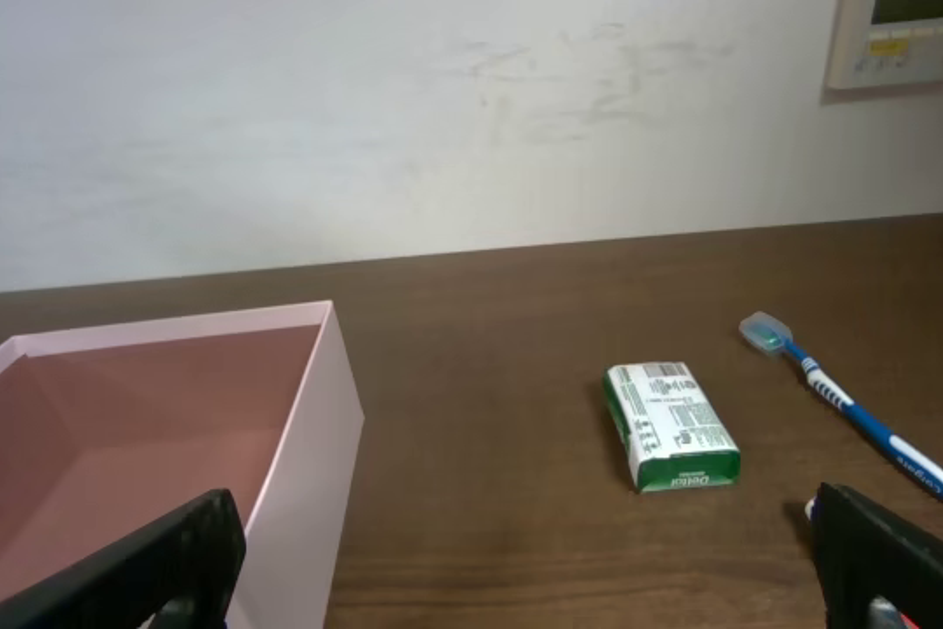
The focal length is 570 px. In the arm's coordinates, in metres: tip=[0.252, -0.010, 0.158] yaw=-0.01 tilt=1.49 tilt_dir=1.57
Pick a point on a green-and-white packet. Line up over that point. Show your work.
Green-and-white packet: at (669, 425)
Spot straight below the gripper: below the image
Offset right in the image ≈ 0.076 m
Offset up in the image ≈ 0.183 m
Image right, in the arm's axes = (cos(yaw), sin(yaw)) = (cos(-0.01), sin(-0.01)) = (1.000, -0.010)
Image up, in the arm's axes = (-sin(yaw), cos(yaw)) = (0.010, 1.000)
Move = offset right * image right + offset up * image up = 0.076 * (1.000, -0.010) + 0.183 * (0.010, 1.000) = (0.078, 0.182) m
New position = tip + move = (0.252, -0.010) + (0.078, 0.182) = (0.330, 0.172) m
Length of the move = sqrt(0.078^2 + 0.182^2) = 0.198 m
Lined up before the move (within 0.02 m)? 0.198 >= 0.02, so no
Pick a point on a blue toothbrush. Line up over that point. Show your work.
Blue toothbrush: at (849, 411)
Spot straight below the gripper: below the image
Offset right in the image ≈ 0.194 m
Offset up in the image ≈ 0.208 m
Image right, in the arm's axes = (cos(yaw), sin(yaw)) = (cos(-0.01), sin(-0.01)) = (1.000, -0.010)
Image up, in the arm's axes = (-sin(yaw), cos(yaw)) = (0.010, 1.000)
Move = offset right * image right + offset up * image up = 0.194 * (1.000, -0.010) + 0.208 * (0.010, 1.000) = (0.196, 0.206) m
New position = tip + move = (0.252, -0.010) + (0.196, 0.206) = (0.448, 0.196) m
Length of the move = sqrt(0.196^2 + 0.206^2) = 0.284 m
Lined up before the move (within 0.02 m)? 0.284 >= 0.02, so no
